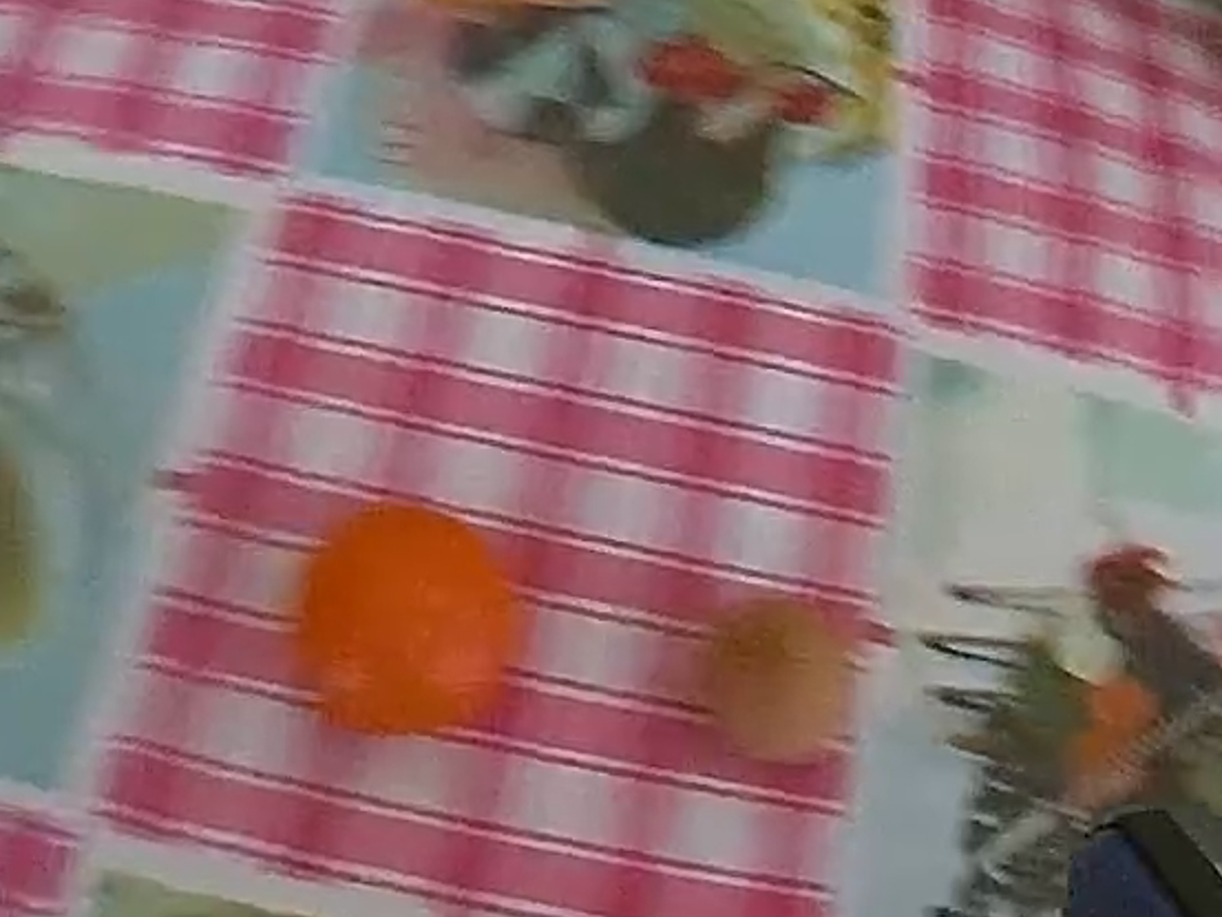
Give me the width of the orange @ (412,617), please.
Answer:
I'd estimate 3.3 centimetres.
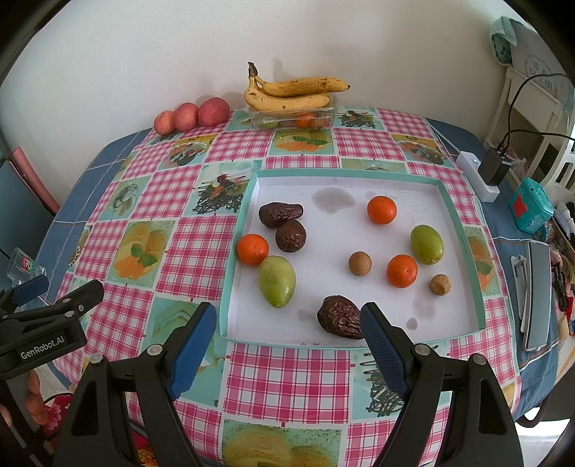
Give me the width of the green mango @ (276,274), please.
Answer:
I'd estimate 3.6 centimetres.
